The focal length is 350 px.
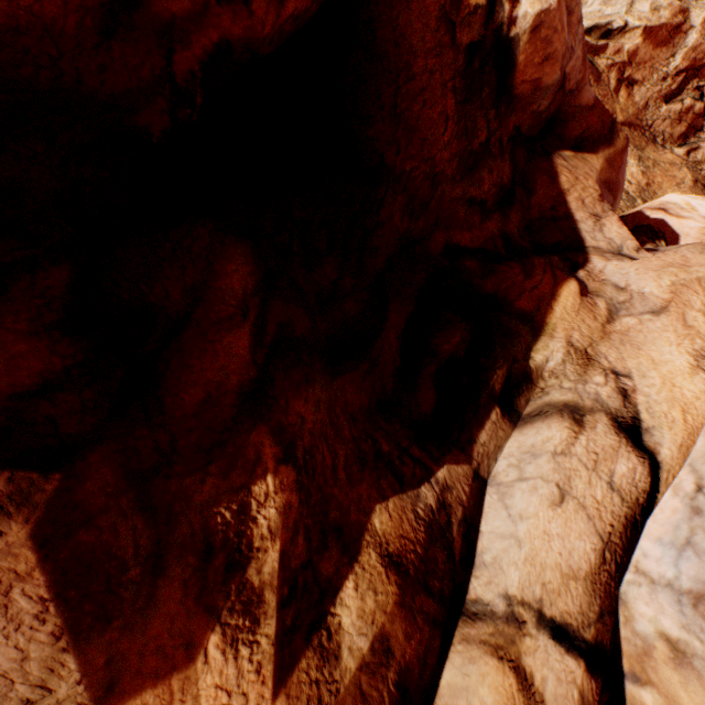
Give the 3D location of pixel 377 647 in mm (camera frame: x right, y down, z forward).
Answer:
(193, 2297, 2748)

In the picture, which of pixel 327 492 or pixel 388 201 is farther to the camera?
pixel 388 201

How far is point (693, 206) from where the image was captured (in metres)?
12.8

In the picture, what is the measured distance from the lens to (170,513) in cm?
246

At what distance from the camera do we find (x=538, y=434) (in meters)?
4.18

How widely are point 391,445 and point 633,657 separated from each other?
3233mm

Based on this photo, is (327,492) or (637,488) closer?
(327,492)

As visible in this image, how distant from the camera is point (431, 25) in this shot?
4.91 m

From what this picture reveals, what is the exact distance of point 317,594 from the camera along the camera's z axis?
2785 millimetres

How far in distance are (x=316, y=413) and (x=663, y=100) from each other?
23823 millimetres

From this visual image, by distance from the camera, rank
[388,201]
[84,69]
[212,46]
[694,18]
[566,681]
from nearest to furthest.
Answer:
[84,69] < [212,46] < [566,681] < [388,201] < [694,18]

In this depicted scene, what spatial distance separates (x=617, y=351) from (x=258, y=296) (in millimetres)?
4730

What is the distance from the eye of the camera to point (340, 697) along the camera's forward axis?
2.48 metres

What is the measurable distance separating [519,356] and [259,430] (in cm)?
337

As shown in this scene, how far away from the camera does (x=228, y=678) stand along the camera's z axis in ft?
7.68

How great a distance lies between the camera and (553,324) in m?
4.96

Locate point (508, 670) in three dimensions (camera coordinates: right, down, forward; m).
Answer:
(1.31, 2.67, 2.96)

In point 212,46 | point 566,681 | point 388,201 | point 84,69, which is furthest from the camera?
point 388,201

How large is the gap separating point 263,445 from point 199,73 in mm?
3006

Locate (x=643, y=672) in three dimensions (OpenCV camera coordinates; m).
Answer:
(2.90, 3.19, 3.51)

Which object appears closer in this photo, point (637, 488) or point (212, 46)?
point (212, 46)

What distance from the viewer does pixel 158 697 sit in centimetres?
219

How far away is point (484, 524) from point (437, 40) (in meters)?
6.39
